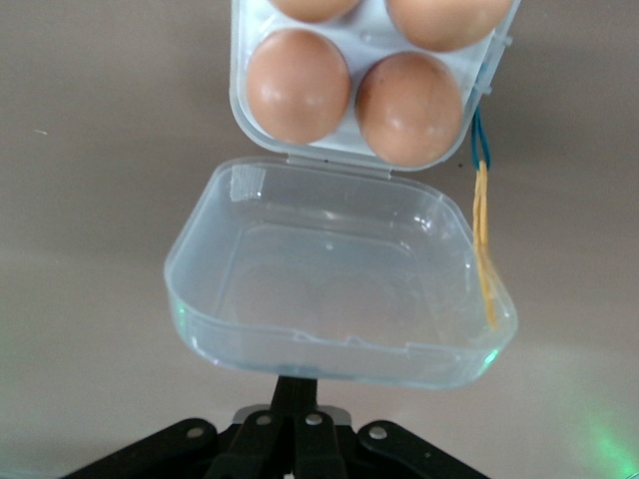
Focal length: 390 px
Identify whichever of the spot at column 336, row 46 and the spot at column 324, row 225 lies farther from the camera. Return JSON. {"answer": "spot at column 324, row 225"}
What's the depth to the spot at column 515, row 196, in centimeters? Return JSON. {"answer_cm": 23.0}
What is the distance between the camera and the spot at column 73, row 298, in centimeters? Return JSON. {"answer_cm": 28.2}
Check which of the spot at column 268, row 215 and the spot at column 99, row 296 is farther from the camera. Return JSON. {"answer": "spot at column 99, row 296"}
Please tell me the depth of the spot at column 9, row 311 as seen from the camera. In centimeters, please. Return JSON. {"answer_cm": 29.2}
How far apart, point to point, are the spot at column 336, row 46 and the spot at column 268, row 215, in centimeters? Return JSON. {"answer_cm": 7.7}
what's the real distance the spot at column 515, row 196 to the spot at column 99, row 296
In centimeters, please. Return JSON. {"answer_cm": 29.1}
